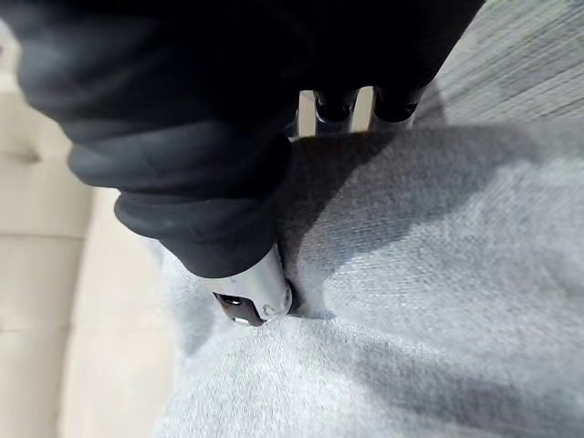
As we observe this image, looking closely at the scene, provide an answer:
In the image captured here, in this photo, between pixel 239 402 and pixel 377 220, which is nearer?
pixel 377 220

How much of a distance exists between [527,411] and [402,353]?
29 millimetres

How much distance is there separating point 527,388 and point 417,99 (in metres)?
0.092

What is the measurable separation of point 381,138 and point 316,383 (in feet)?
0.260

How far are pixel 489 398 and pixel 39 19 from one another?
112 millimetres

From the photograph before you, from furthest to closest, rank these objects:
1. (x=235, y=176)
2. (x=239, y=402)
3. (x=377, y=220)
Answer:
(x=239, y=402)
(x=377, y=220)
(x=235, y=176)

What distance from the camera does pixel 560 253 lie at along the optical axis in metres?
0.066

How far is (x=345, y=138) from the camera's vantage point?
0.268ft

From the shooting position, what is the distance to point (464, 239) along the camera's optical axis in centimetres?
7.5

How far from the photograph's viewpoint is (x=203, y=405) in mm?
106

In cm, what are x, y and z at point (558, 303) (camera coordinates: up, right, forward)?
(-1.7, 6.4, 6.3)

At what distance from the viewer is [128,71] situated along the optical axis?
39 millimetres

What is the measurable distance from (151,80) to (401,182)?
0.067m

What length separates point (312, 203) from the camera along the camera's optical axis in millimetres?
82

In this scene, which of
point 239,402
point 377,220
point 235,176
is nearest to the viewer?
point 235,176

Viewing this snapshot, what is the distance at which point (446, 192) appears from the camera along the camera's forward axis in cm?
7.9

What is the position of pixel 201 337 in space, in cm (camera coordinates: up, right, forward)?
(-4.8, -3.7, 12.3)

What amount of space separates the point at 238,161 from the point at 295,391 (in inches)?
3.05

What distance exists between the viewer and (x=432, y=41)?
0.208 ft

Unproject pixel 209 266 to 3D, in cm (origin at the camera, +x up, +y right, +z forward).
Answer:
(-0.9, -1.9, 7.0)

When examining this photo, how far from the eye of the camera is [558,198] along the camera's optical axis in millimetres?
69

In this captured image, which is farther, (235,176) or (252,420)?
(252,420)

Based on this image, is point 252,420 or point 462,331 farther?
point 252,420
